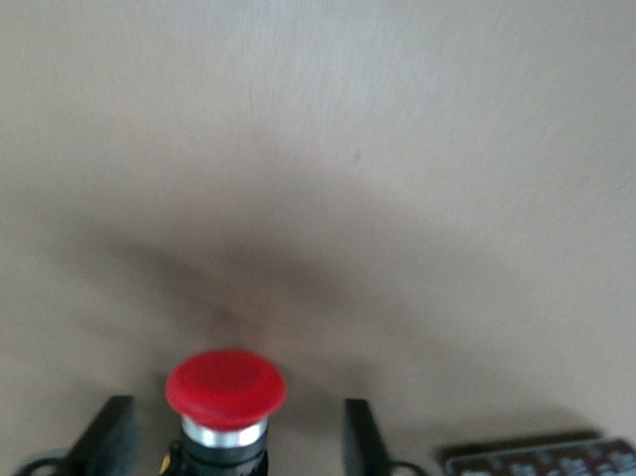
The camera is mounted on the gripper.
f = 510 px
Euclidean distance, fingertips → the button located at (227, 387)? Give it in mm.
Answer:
Approx. 15 mm
